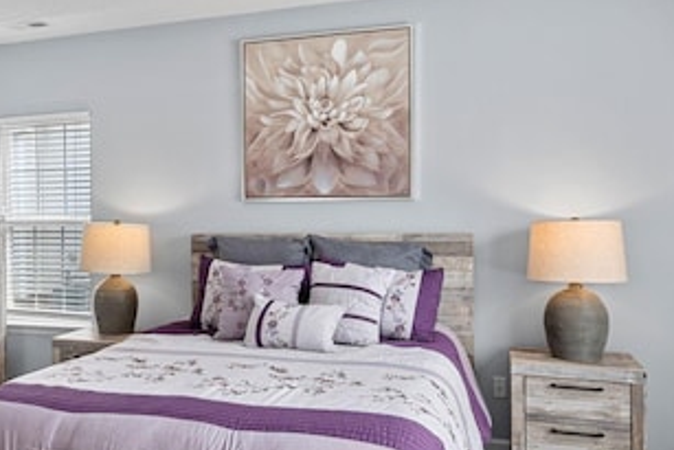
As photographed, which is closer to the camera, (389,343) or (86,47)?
(389,343)

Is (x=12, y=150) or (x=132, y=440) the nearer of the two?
(x=132, y=440)

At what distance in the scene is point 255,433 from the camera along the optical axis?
2020 mm

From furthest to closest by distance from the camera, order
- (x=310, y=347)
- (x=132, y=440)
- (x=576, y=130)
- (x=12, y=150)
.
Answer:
(x=12, y=150) → (x=576, y=130) → (x=310, y=347) → (x=132, y=440)

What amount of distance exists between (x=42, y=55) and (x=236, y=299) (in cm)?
252

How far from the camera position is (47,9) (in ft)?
13.2

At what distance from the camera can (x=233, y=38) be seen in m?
4.31

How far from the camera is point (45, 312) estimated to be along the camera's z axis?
4.78 metres

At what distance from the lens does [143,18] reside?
426cm

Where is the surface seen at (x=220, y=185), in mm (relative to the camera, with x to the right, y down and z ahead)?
(-752, -253, 4370)

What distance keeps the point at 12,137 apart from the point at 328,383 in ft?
11.4

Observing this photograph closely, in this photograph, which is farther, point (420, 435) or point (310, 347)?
point (310, 347)

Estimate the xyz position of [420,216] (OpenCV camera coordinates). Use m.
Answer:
(0.45, -0.05, 4.10)

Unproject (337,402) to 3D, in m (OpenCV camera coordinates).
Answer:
(-0.01, 0.58, 2.32)

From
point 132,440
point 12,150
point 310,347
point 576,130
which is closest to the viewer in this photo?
point 132,440

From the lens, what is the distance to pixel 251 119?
14.0ft

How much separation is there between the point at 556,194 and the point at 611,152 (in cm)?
34

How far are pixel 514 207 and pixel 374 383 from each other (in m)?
1.73

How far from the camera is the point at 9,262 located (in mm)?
4865

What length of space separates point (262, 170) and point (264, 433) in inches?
96.5

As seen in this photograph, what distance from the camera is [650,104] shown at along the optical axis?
384 centimetres

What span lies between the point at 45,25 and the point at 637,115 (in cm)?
349

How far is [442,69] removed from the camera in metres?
4.05
